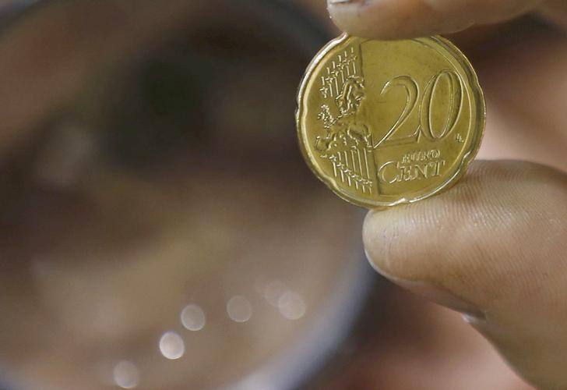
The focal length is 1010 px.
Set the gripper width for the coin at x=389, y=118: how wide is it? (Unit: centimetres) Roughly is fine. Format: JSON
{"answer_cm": 2}
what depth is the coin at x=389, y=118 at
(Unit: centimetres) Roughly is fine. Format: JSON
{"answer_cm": 12}
